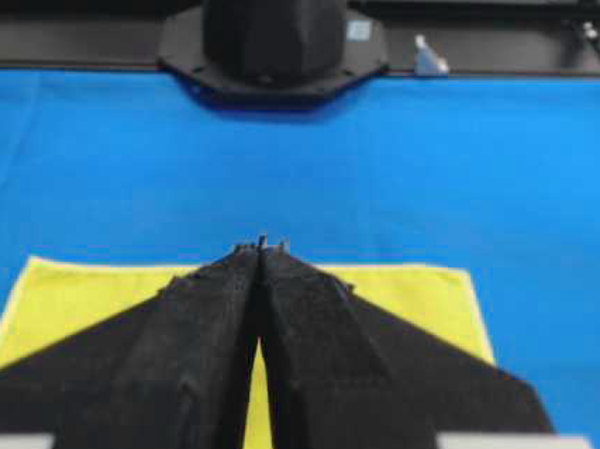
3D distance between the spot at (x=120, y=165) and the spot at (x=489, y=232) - 0.266m
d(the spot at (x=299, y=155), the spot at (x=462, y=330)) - 0.210m
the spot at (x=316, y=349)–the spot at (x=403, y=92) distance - 0.673m
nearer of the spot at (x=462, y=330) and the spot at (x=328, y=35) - the spot at (x=462, y=330)
